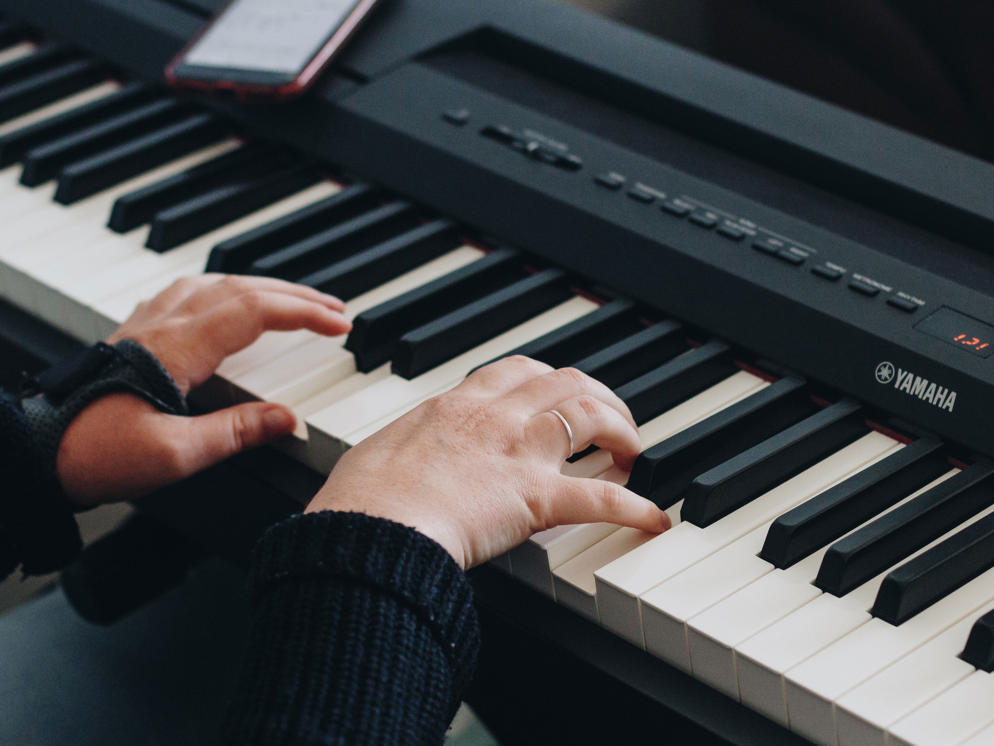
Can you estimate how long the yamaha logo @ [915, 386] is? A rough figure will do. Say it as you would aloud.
Thirty-seven millimetres

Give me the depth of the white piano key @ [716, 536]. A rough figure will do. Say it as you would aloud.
Seven hundred seventy-six millimetres

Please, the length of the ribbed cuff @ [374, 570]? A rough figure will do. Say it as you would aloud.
Eighty-two millimetres

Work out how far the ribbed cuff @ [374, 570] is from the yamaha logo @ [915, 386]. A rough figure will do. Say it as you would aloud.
Two hundred forty-six millimetres

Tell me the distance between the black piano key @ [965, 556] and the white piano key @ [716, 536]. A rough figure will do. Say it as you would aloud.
Ninety-eight millimetres

